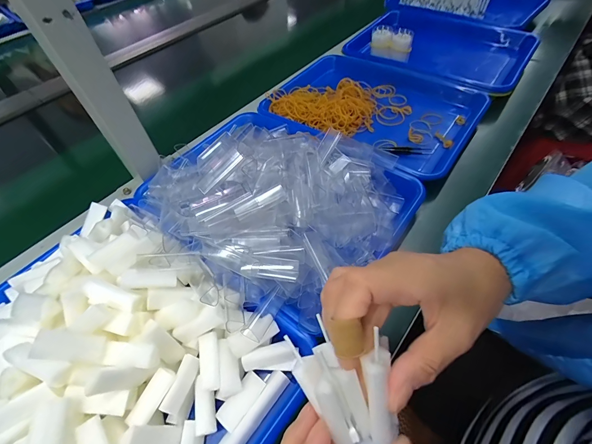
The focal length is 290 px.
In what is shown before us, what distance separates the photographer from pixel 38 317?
238 millimetres

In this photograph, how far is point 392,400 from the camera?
0.530 ft

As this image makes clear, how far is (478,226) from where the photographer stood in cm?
22.4

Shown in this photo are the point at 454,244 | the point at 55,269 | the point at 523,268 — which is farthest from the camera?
the point at 55,269

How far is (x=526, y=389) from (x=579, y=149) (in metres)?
0.93

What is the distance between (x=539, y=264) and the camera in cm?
20.3

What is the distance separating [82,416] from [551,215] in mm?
386

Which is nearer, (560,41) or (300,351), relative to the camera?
(300,351)

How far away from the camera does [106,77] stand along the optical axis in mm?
332

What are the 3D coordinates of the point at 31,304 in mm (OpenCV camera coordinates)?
(-225, 70, 249)

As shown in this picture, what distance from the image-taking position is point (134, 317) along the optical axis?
0.842 ft

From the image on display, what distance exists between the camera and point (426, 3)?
0.71 metres

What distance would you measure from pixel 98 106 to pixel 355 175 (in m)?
0.31

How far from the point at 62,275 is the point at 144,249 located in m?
0.07

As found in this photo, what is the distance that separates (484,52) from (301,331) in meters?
0.74

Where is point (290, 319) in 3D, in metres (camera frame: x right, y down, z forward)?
(-0.006, 0.095, 0.286)

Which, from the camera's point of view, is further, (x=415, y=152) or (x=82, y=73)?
(x=415, y=152)

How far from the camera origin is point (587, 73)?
31.58 inches

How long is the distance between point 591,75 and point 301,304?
1.06 m

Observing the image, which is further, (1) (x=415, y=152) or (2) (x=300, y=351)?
(1) (x=415, y=152)

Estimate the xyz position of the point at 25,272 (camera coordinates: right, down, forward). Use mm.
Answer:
(-279, 52, 301)

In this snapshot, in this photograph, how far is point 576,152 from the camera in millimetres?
917

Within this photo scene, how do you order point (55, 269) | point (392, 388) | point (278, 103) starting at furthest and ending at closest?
1. point (278, 103)
2. point (55, 269)
3. point (392, 388)
